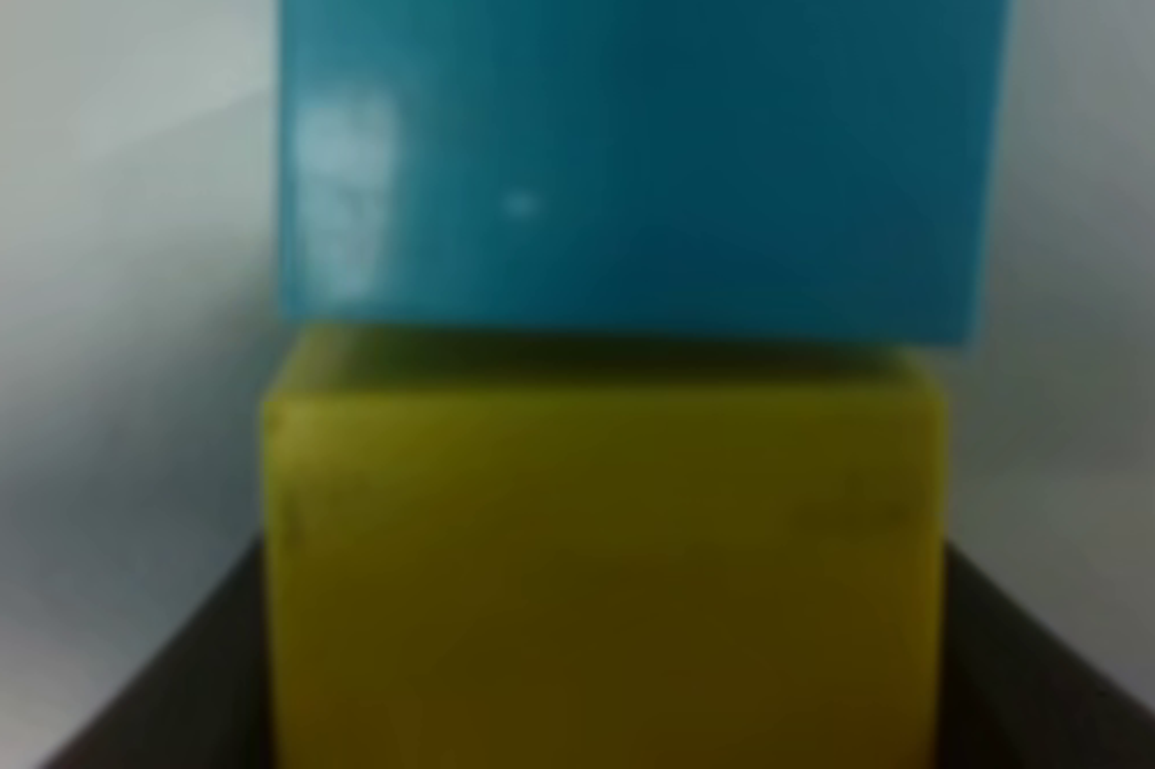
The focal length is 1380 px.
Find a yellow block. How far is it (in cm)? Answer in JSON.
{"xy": [602, 565], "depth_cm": 8.4}
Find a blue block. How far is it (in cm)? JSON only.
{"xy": [648, 12], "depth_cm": 7.7}
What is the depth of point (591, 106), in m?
0.078
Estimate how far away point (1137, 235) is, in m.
0.119
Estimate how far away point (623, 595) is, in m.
0.085
